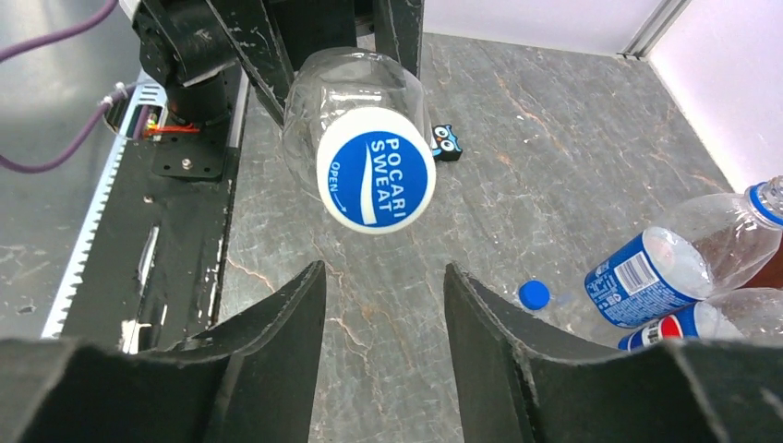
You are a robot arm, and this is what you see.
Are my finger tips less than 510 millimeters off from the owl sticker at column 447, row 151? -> yes
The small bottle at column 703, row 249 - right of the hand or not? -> yes
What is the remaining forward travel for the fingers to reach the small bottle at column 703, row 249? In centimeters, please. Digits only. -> 7.5
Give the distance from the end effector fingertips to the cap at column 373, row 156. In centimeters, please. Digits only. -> 6.4
